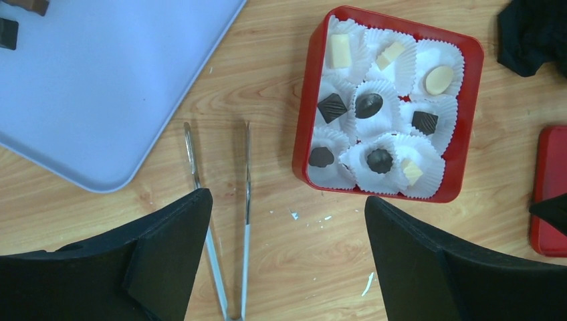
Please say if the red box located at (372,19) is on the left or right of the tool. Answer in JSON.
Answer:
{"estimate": "right"}
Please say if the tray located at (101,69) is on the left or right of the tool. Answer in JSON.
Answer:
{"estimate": "left"}
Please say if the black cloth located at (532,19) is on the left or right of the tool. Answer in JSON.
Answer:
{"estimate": "right"}
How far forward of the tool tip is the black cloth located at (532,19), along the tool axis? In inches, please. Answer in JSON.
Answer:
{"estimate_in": 11.8}
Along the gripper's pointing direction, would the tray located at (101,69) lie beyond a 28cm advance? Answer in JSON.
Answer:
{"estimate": false}
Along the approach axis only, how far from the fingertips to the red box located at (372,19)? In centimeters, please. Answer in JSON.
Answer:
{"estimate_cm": 23.3}
